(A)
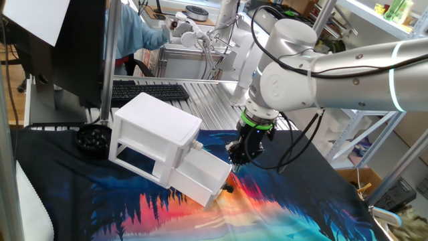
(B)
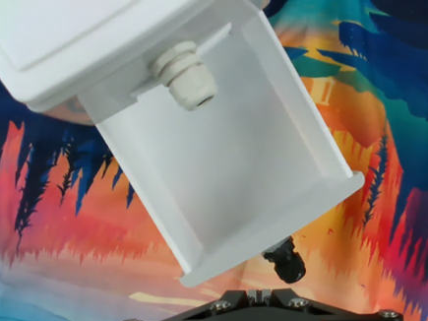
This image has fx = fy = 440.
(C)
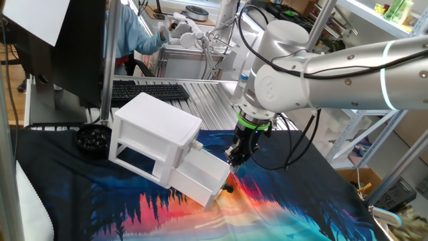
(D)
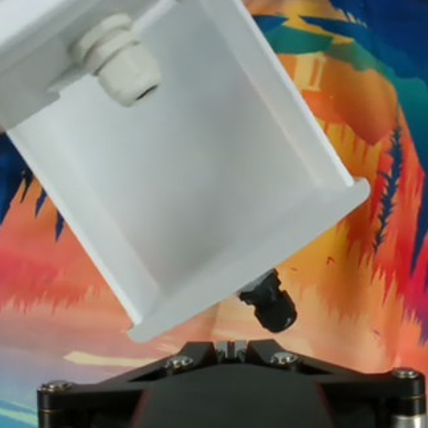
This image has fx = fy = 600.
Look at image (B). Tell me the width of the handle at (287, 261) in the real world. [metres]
0.024 metres
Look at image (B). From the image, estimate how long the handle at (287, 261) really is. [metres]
0.038 metres
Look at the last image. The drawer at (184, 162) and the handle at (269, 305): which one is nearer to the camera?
the handle
